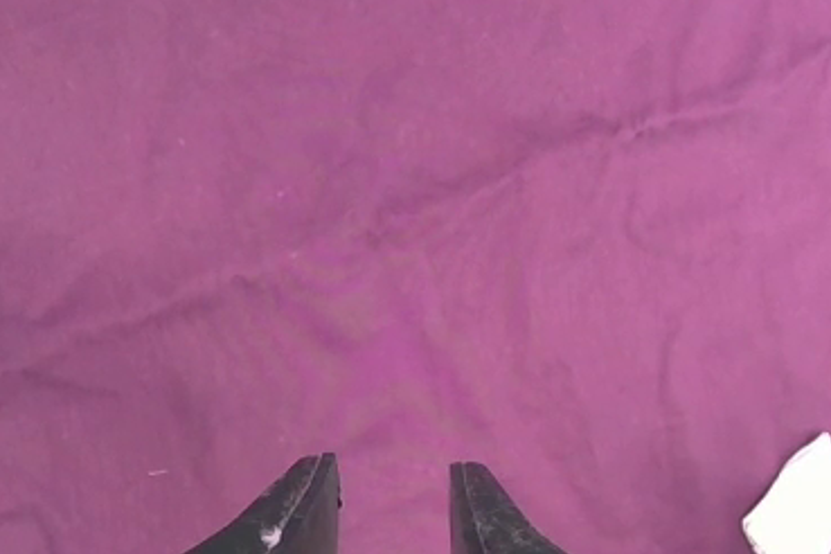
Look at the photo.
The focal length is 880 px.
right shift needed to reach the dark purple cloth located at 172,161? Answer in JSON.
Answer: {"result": false}
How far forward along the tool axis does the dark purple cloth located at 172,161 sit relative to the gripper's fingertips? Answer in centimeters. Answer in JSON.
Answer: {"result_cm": 18.0}
